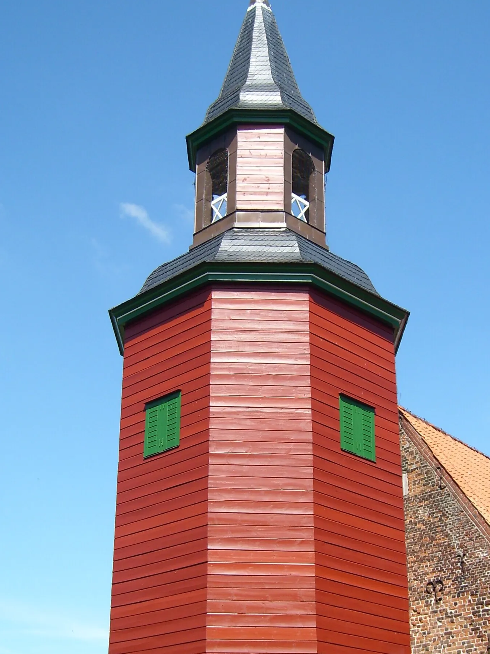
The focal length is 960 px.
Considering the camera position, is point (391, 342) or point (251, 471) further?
point (391, 342)

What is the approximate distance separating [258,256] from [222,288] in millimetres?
920

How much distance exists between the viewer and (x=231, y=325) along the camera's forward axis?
17236mm

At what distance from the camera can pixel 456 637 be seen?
2016 centimetres

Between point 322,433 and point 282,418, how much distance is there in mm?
777

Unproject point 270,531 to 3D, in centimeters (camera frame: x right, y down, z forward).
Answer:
(41, 332, 1548)

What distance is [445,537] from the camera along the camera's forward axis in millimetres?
21287

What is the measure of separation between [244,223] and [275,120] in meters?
2.42

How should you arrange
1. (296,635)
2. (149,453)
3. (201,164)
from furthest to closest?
(201,164) → (149,453) → (296,635)

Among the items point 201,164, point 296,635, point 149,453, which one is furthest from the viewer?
point 201,164

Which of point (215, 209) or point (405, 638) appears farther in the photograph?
point (215, 209)

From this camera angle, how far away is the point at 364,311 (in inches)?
735

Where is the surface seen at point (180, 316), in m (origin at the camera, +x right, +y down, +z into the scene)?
(-1.19, -0.18, 17.97)

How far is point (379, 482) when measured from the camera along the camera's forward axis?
1745 cm

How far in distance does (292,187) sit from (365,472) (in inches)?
243

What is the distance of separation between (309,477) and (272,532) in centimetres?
113

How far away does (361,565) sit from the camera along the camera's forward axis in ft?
53.4

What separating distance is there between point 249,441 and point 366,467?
2469 millimetres

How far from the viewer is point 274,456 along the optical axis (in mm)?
16093

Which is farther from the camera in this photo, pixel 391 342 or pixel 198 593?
pixel 391 342

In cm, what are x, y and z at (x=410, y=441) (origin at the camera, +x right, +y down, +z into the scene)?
(400, 275, 2305)

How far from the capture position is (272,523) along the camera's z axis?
15550 mm

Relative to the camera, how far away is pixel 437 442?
77.9 ft
